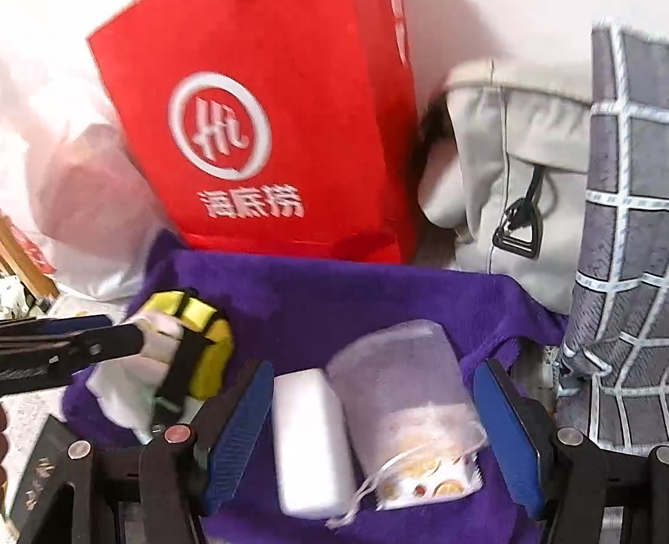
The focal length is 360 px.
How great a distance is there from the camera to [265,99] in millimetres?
207

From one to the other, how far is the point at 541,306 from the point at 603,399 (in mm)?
84

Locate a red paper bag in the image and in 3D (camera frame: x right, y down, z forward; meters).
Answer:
(273, 122), at (-0.041, -0.096, 0.218)

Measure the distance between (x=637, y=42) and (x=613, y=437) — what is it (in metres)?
0.210

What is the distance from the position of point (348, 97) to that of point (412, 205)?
0.118 m

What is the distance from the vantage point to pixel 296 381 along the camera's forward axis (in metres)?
0.197

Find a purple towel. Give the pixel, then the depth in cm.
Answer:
[367,293], 27.6 cm

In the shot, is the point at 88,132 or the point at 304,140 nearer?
the point at 304,140

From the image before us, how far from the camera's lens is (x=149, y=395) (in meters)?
0.240

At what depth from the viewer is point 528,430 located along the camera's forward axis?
0.227 ft

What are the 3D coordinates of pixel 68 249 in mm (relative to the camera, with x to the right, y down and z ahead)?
(-272, -22, 293)

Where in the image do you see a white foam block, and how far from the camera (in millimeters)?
(307, 446), 169 millimeters

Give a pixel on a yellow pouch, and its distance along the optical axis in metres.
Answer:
(203, 340), 0.258 metres

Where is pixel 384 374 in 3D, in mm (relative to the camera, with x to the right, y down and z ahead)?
(33, 69, 235)

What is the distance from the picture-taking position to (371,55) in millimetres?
180

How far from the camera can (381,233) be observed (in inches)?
10.27

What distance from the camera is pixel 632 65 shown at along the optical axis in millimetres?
99

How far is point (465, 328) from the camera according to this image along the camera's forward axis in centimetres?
23.1

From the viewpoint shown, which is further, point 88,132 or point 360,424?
point 88,132

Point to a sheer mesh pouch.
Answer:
(408, 392)

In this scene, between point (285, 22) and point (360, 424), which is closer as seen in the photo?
point (285, 22)

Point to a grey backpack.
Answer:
[507,187]

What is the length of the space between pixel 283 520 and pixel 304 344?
0.439 ft
